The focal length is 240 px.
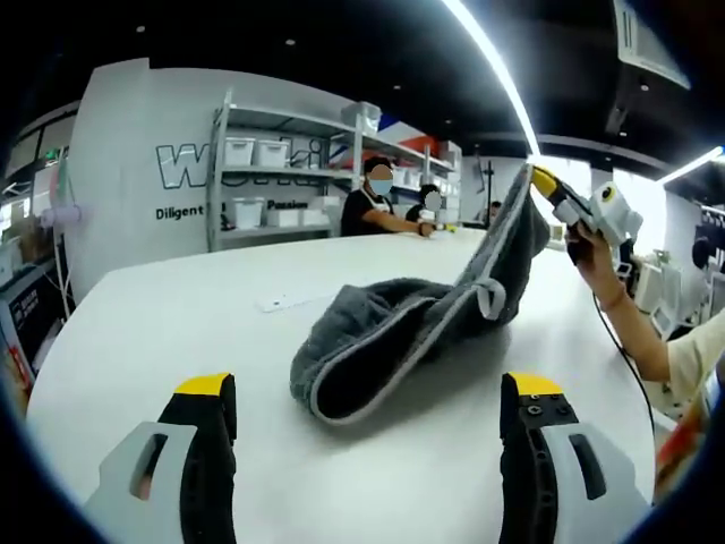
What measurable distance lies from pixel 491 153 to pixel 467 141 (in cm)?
94.7

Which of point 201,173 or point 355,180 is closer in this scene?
point 201,173

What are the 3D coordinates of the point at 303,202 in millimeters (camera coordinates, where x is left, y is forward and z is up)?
(797, 2849, 860)

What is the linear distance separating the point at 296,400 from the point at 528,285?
2.142 feet

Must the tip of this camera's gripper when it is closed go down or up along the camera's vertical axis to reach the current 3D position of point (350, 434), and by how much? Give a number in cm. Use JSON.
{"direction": "down", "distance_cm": 8.2}

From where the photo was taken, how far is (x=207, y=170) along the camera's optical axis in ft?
6.23

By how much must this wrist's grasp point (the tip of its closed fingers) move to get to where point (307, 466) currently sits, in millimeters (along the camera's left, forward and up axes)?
(40, 2, -90)

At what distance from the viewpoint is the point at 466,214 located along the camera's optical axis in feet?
17.84

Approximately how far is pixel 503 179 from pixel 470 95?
320.5 centimetres

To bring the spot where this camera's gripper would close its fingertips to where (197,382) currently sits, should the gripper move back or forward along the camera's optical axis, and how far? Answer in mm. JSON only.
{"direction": "back", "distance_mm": 43}

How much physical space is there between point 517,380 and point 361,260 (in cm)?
68.2

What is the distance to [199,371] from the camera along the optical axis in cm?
20.4

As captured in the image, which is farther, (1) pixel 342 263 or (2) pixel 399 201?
(2) pixel 399 201

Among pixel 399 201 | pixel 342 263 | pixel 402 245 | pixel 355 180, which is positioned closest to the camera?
pixel 342 263

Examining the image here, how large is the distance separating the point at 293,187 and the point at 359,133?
3.332 feet

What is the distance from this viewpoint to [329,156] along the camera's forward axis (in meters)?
2.91

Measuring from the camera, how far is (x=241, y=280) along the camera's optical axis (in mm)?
514

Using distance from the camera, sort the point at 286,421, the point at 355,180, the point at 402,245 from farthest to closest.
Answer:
the point at 355,180 > the point at 402,245 > the point at 286,421

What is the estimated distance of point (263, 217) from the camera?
8.206ft

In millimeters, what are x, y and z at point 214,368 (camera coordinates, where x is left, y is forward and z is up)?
(171, 214, -110)

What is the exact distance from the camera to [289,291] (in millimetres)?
466

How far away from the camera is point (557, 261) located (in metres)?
1.01

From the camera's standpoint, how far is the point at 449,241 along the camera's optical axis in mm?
1292

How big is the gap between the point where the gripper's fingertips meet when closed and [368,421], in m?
0.10

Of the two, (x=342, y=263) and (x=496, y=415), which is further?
(x=342, y=263)

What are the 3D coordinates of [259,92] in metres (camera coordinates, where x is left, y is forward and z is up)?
(1.241, 2.009, 2.075)

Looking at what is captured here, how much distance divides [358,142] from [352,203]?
46.02 inches
